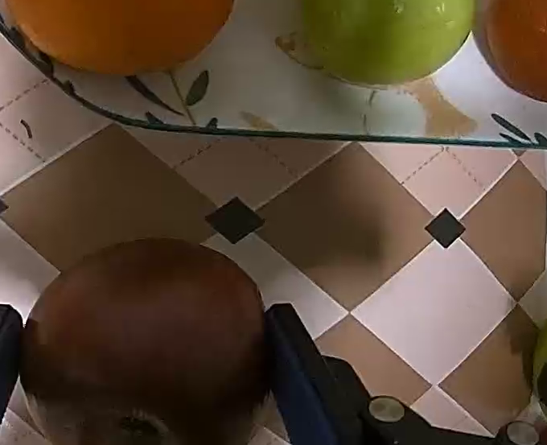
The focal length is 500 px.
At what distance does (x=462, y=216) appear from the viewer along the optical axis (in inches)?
7.19

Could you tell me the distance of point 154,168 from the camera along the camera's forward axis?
0.493 feet

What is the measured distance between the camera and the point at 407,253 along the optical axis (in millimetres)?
174

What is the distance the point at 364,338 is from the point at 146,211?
0.285 ft

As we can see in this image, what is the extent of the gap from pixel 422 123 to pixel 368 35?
0.04 m

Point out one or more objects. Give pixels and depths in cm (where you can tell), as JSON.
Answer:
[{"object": "glass plate", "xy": [337, 112]}, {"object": "dark brown round fruit", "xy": [143, 360], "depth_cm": 8.5}, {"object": "checkered mat", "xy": [337, 265], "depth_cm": 16.6}]

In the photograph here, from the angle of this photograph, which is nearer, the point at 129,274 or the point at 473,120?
the point at 129,274

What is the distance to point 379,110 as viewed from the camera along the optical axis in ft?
0.50

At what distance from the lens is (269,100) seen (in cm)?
14.5

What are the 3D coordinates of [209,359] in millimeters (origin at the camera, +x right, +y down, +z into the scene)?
(-11, 26, 91)

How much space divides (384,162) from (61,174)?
110mm

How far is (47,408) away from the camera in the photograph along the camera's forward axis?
86mm

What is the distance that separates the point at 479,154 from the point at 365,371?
9.4 cm

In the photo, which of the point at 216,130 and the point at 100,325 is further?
the point at 216,130

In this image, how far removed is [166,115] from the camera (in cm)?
12.6

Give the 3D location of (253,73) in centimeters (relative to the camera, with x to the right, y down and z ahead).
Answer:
(-0.5, -4.6, 15.1)

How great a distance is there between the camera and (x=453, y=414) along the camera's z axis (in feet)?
0.59
